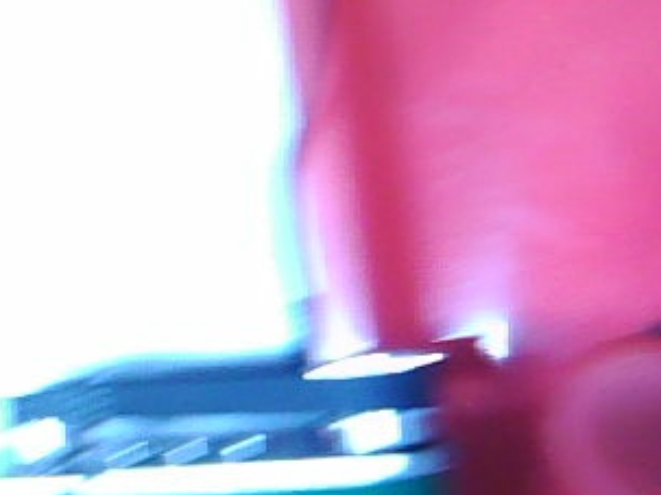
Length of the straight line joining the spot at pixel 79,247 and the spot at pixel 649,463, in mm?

184 mm

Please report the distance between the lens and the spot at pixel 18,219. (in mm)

326 mm

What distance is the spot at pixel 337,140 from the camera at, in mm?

271 mm

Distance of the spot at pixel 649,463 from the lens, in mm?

204 mm

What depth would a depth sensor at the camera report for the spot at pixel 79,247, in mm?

321 mm

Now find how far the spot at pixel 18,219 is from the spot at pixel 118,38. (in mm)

61 mm

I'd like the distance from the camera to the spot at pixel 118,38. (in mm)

320 mm

